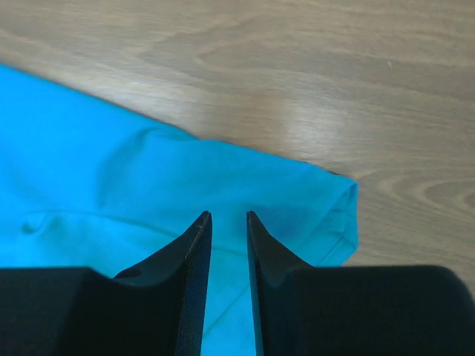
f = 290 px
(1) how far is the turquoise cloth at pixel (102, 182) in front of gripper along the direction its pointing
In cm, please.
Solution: ~4.6 centimeters.
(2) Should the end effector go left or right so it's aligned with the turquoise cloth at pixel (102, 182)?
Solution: Left.
